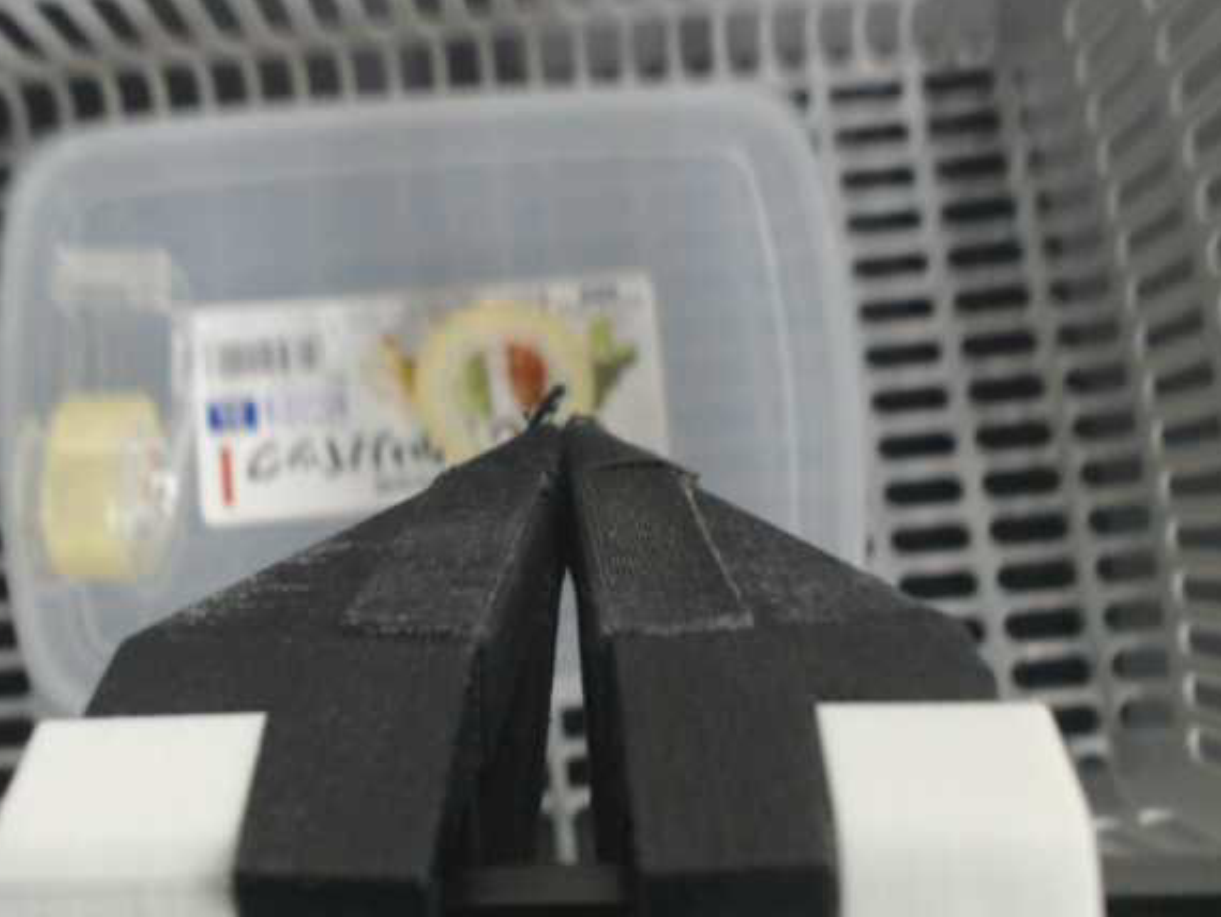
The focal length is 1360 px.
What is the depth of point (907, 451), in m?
0.411
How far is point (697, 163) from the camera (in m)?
0.349
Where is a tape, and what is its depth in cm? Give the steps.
Location: (99, 483)
Endpoints: (106, 393), (106, 579)
Size in the image = 579 - 393 = 186 px
Real size: about 4.2 cm
Depth = focal length * real size / size in the image = 1360 * 4.2 / 186 = 30.7 cm
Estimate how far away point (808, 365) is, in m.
0.337
